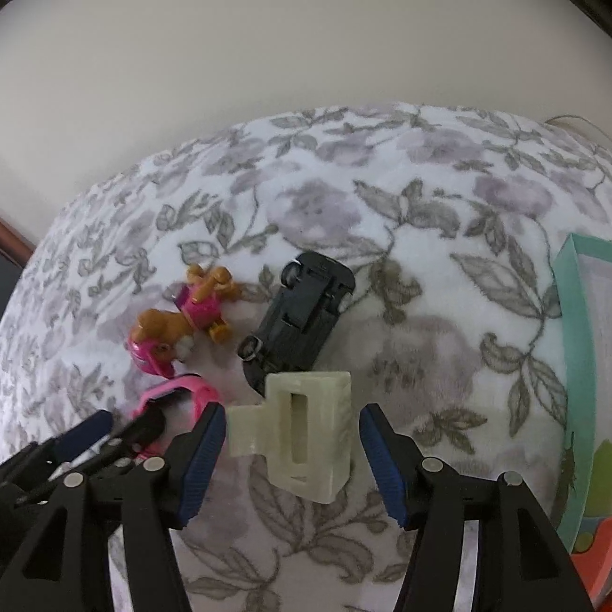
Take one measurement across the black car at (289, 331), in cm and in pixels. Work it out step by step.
Real size ≈ 7.6 cm
Edges: (255, 391), (332, 258)
Apparent size = √((332 − 255)² + (391 − 258)²) = 154 px
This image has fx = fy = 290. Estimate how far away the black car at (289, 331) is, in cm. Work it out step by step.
Distance from the camera = focal length × real size / apparent size = 290 × 7.6 / 154 = 14.3 cm
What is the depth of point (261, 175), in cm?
23.5
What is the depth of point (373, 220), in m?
0.17
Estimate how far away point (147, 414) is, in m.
0.15
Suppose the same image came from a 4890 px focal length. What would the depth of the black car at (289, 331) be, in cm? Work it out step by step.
Distance from the camera = focal length × real size / apparent size = 4890 × 7.6 / 154 = 241.3 cm
